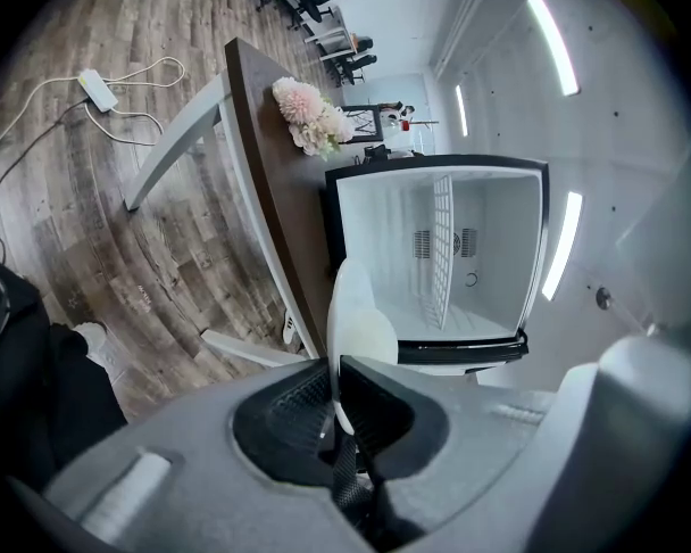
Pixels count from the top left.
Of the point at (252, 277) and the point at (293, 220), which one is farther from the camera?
the point at (252, 277)

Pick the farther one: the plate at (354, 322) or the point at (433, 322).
the point at (433, 322)

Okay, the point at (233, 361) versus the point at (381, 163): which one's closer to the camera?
the point at (381, 163)

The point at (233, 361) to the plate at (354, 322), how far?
roughly 115.9cm

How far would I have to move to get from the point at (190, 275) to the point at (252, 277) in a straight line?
roughly 44.3cm

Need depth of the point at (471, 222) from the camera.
roughly 44.6cm

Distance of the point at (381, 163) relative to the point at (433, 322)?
roughly 40.6cm

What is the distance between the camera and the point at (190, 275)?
roughly 67.6cm

